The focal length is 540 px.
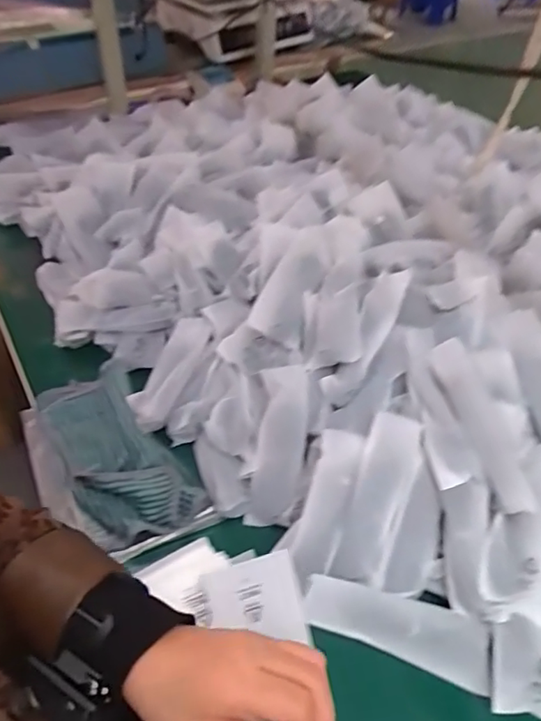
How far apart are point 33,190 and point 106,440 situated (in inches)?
17.65

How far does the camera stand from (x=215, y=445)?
533 mm

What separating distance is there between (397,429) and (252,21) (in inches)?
38.73

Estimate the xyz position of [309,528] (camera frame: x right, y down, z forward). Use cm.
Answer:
(3.4, 14.7, 47.6)

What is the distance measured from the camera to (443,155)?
0.918m

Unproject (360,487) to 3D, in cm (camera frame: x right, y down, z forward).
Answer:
(8.0, 11.3, 48.4)

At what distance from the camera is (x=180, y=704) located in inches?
12.19

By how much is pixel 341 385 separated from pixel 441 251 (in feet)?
0.709

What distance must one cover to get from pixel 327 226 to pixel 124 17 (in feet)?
2.477

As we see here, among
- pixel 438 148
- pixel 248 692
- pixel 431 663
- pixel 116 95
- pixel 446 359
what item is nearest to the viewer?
pixel 248 692

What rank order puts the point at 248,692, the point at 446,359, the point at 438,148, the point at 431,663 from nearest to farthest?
the point at 248,692
the point at 431,663
the point at 446,359
the point at 438,148

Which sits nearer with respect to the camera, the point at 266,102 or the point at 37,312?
the point at 37,312

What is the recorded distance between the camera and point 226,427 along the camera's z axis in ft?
1.768

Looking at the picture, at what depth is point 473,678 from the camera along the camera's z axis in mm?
423

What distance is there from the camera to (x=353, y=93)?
107.1cm

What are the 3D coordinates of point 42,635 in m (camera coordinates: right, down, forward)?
(-0.152, 0.183, 0.362)

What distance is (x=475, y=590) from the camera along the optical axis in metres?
0.428

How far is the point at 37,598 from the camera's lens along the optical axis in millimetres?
362

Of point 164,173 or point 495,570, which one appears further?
point 164,173

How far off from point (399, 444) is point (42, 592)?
0.306 m

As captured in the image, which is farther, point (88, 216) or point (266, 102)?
point (266, 102)

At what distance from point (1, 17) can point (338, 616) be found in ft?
4.599

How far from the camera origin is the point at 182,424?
546 millimetres
